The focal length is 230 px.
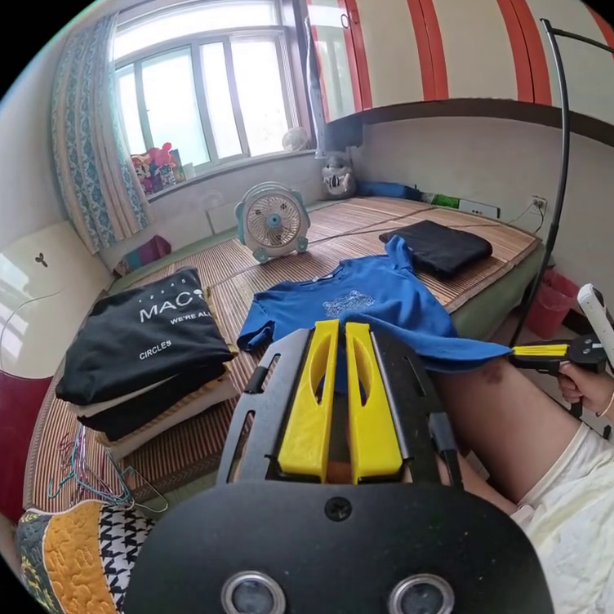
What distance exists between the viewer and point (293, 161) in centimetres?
226.2

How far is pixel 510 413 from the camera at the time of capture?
0.284 meters

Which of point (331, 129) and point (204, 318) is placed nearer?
point (204, 318)

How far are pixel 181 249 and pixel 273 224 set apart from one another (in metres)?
1.408

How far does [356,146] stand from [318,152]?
549 mm

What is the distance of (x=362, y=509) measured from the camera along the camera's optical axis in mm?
41

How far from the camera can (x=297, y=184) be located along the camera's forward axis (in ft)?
7.741

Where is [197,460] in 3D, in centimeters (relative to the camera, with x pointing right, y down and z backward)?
(-27.9, 35.3, -44.4)

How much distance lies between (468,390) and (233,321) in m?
0.763

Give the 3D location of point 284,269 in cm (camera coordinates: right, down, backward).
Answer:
(-10.9, -17.9, -111.2)

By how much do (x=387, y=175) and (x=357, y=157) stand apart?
1.600 ft

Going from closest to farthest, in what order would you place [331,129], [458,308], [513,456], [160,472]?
1. [513,456]
2. [160,472]
3. [458,308]
4. [331,129]

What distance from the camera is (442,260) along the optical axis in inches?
31.79

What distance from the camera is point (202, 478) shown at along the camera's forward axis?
0.412 meters

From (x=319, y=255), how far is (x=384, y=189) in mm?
1478

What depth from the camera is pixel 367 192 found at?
225.8cm

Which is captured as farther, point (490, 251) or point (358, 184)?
point (358, 184)

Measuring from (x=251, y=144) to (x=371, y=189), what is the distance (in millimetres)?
1476

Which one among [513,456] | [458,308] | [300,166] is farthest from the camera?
[300,166]

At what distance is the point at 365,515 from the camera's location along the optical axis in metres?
0.039

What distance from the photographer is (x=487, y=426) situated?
1.018 feet

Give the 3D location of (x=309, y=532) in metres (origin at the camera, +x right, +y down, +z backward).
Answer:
(-0.002, 0.052, -0.037)

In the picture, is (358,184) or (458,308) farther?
(358,184)
